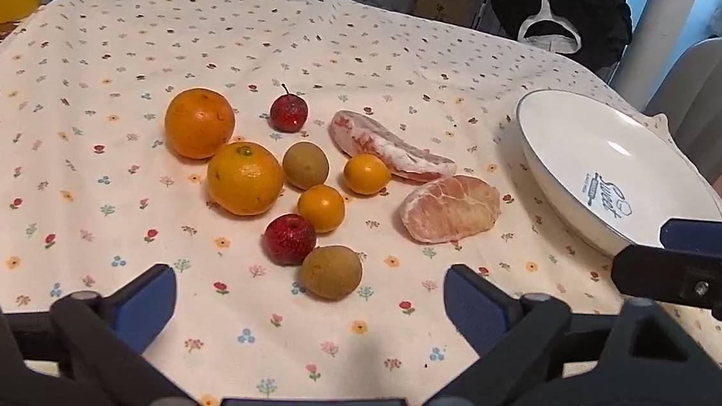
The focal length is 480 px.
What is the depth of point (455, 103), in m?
0.39
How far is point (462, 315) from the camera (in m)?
0.12
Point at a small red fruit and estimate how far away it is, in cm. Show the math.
Location: (290, 237)
Edges: (272, 259), (305, 220)
Size in the image = √((305 - 272)² + (259 - 220)²) = 51 px
Real size ≈ 2.5 cm
Distance from the camera = focal length · real size / size in the image = 480 · 2.5 / 51 = 23.5 cm
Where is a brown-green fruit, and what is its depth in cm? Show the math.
Location: (333, 272)
Edges: (299, 273), (362, 273)
Size in the image = 362 - 299 = 63 px
Real size ≈ 2.9 cm
Distance from the camera = focal length · real size / size in the image = 480 · 2.9 / 63 = 22.1 cm
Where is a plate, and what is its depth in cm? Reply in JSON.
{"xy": [606, 173], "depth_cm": 35.1}
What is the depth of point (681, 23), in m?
0.99
